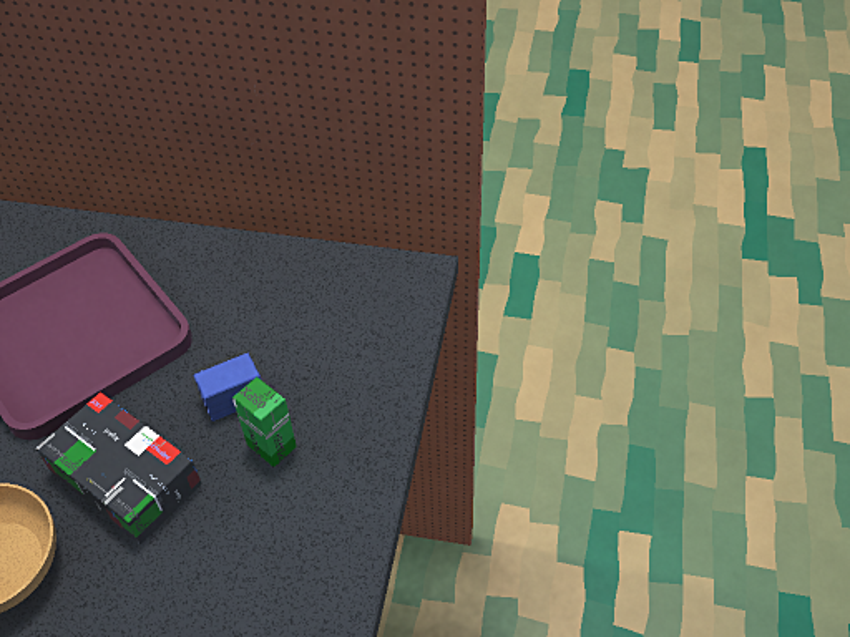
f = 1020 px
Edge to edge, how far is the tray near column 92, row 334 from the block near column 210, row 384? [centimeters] 5.7
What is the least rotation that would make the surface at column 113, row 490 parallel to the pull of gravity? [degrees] 90
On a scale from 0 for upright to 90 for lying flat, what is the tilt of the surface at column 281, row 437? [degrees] 0
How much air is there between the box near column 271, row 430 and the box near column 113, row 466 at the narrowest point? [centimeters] 5.5
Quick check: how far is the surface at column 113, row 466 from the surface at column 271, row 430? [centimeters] 14.2
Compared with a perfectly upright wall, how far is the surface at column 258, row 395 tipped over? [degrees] 90
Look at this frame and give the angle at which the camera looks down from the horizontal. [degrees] 52
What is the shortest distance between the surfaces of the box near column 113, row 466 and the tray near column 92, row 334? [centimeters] 2.1
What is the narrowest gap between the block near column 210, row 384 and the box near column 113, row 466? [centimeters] 5.4
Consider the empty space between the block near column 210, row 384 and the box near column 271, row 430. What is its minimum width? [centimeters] 2.9
